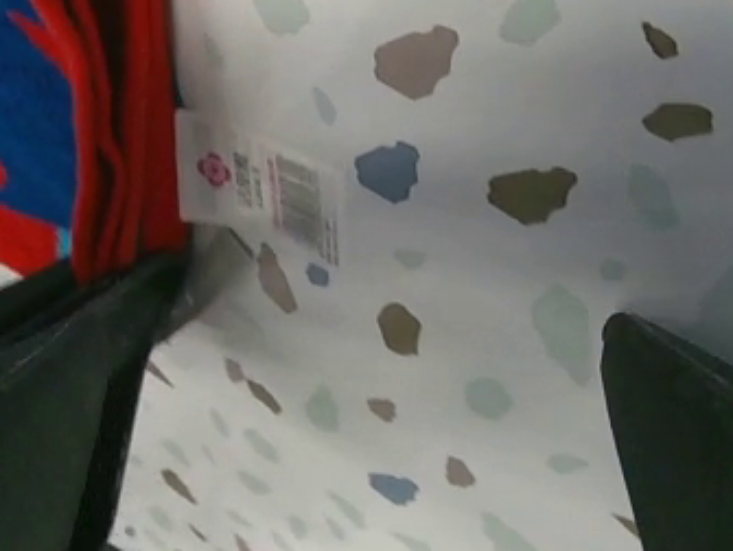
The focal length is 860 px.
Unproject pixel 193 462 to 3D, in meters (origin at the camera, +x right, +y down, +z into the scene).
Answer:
(-0.064, 0.069, 0.322)

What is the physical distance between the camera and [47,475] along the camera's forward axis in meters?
0.122

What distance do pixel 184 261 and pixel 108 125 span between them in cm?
5.8

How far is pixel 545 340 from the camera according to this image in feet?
0.552

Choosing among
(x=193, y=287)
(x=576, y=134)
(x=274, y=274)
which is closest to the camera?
(x=576, y=134)

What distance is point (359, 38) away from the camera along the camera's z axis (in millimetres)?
156

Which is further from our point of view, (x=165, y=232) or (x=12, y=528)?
(x=165, y=232)

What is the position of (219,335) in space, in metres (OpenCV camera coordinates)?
(-0.043, 0.017, 0.255)

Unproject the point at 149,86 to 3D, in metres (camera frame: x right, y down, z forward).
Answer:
(-0.048, -0.042, 0.187)

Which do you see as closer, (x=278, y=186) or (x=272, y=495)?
(x=278, y=186)

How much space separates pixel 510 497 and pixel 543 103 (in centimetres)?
10.4

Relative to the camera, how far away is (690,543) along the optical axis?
114 millimetres

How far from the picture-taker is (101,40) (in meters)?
0.179

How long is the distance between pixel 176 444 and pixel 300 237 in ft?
0.506

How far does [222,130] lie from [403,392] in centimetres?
7.6

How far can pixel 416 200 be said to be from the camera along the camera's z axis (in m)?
0.170

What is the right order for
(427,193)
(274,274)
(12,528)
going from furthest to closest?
(274,274) → (427,193) → (12,528)

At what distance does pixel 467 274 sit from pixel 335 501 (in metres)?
0.118

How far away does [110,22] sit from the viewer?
180mm

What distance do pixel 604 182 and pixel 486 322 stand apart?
4.7 centimetres

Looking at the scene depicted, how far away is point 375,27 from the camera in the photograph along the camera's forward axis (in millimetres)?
153

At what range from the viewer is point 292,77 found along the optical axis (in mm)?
174

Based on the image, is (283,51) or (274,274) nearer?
(283,51)
